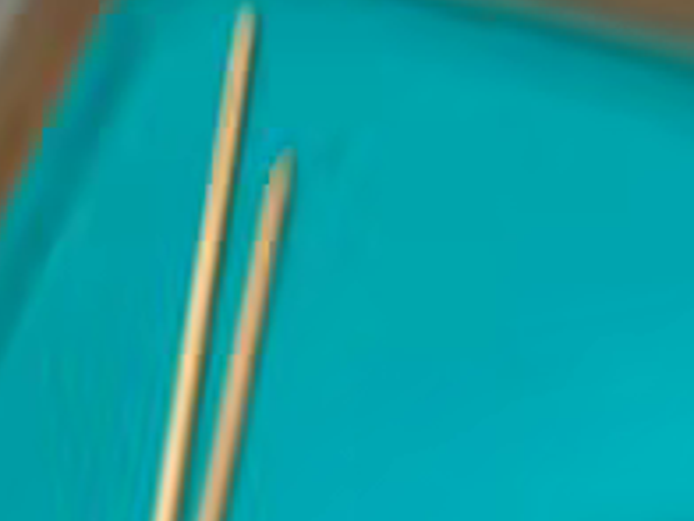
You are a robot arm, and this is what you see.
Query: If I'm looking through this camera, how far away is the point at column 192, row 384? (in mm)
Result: 363
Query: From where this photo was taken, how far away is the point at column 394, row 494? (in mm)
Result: 334
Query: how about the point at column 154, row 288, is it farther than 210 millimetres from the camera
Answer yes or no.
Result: Yes.
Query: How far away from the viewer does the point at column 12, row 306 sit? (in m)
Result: 0.389
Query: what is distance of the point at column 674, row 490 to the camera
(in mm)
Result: 313
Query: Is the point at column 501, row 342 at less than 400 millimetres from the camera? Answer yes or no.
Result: Yes.
